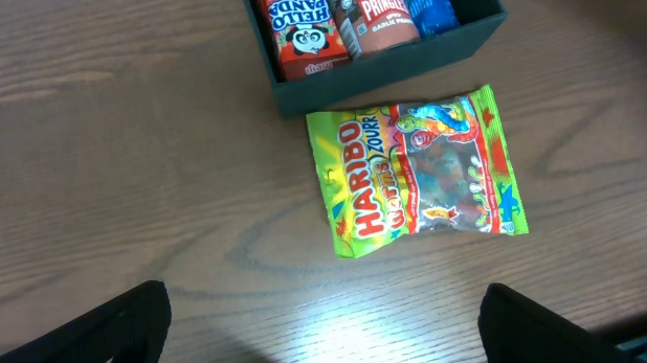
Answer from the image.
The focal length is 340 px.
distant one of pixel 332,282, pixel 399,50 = Pixel 332,282
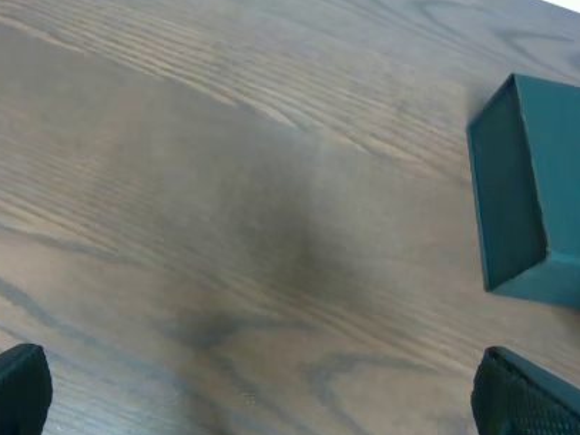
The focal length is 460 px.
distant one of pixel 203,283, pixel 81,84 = Pixel 81,84
